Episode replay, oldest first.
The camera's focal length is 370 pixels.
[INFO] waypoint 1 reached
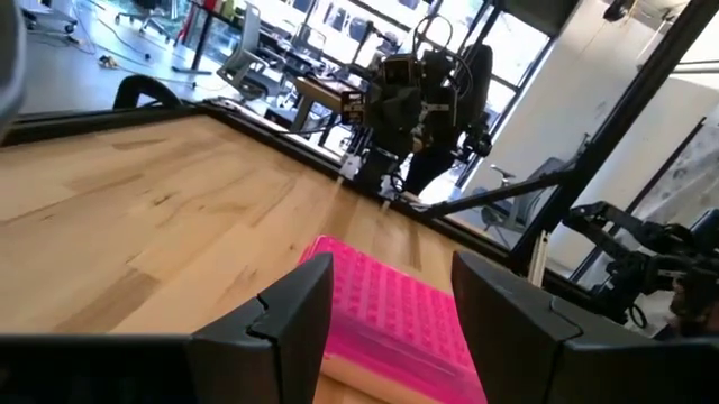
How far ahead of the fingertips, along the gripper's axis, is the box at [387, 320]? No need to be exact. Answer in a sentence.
Ignoring sideways offset, the box at [387, 320] is ahead of the fingertips along the approach axis by 151 millimeters.
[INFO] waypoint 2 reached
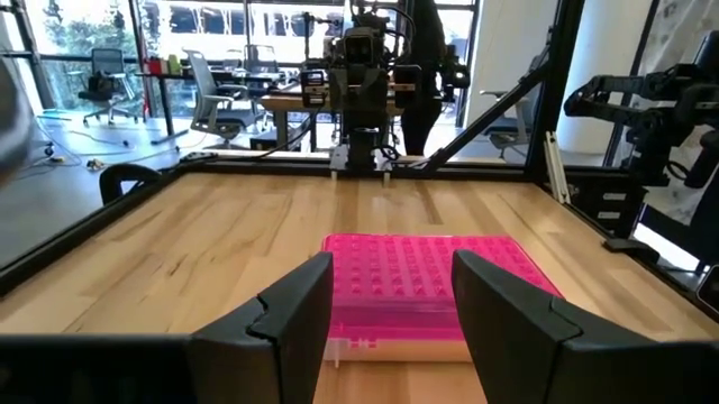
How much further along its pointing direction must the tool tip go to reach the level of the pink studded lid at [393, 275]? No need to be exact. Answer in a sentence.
The remaining forward travel before the fingers are even with the pink studded lid at [393, 275] is 173 millimeters.
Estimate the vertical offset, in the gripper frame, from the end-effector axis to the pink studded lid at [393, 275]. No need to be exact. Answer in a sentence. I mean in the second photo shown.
The up/down move of the end effector in its own frame that lines it up with the pink studded lid at [393, 275] is 105 millimeters down.
